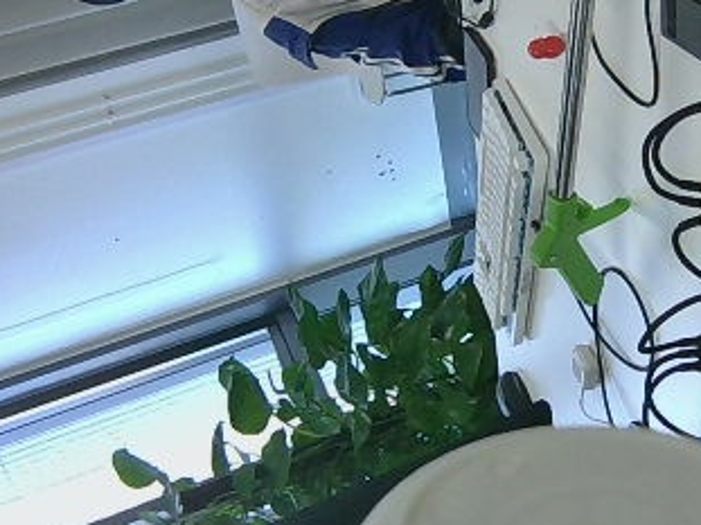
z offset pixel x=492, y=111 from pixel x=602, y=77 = 0.27 metres
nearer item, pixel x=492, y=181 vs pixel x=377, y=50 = Pixel x=492, y=181
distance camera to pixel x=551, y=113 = 1.09 metres
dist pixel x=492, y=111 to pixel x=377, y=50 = 0.43 metres
